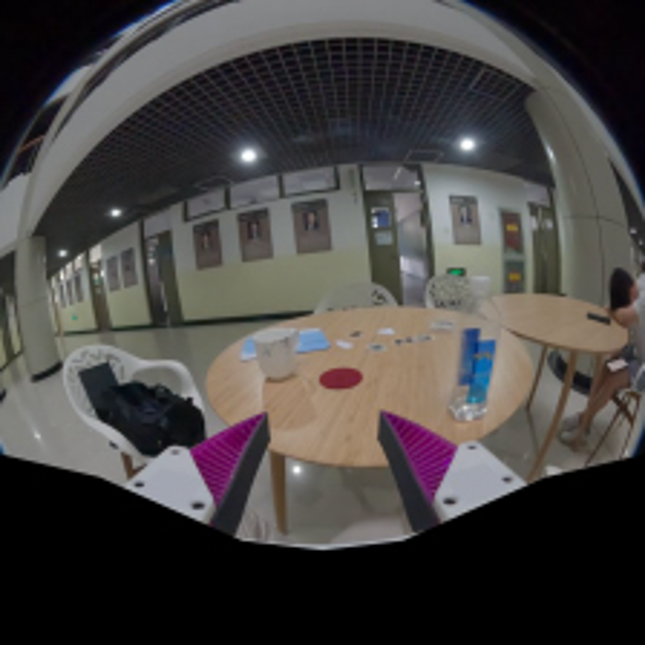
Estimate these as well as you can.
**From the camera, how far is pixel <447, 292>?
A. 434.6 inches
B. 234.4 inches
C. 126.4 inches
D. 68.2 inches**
D. 68.2 inches

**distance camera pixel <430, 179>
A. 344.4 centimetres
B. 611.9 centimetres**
A. 344.4 centimetres

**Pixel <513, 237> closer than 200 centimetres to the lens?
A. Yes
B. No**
B. No

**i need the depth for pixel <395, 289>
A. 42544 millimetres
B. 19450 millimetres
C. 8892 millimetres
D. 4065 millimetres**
D. 4065 millimetres

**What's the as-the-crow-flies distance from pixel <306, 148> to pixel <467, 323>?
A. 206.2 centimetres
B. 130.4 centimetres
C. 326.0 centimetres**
C. 326.0 centimetres

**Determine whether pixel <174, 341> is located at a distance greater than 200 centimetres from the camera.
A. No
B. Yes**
B. Yes

